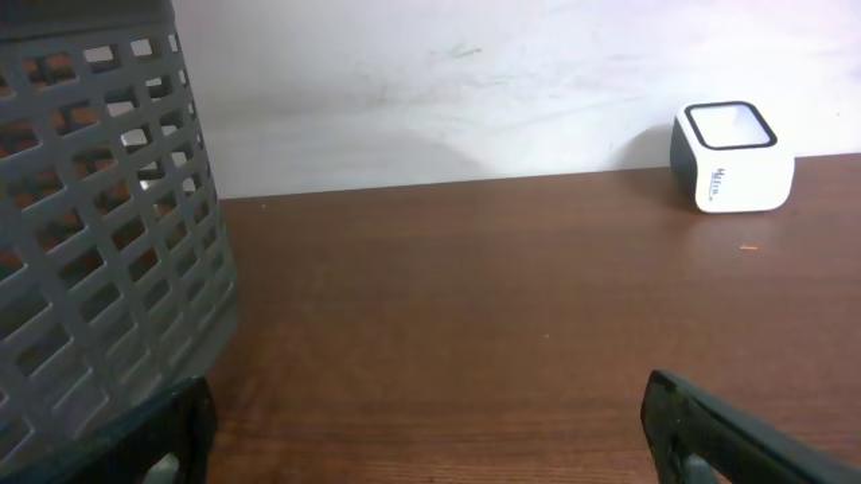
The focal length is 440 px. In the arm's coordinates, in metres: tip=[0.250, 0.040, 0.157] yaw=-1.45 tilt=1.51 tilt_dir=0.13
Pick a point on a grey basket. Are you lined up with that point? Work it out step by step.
Grey basket: at (117, 273)
Going straight down, the gripper lands: below the picture
Gap right in the picture ≈ -0.187 m
Gap up in the picture ≈ 0.139 m
Picture right, in the arm's axes = (cos(yaw), sin(yaw)) = (cos(-1.45), sin(-1.45)) = (0.121, -0.993)
Picture up, in the arm's axes = (-sin(yaw), cos(yaw)) = (0.993, 0.121)
Move = gap right × picture right + gap up × picture up = -0.187 × (0.121, -0.993) + 0.139 × (0.993, 0.121) = (0.115, 0.203) m
New position = tip + move = (0.250, 0.040) + (0.115, 0.203) = (0.365, 0.243) m
Distance to move = √(0.115² + 0.203²) = 0.233 m
Lined up (within 0.02 m)? 0.233 ≥ 0.02, so no
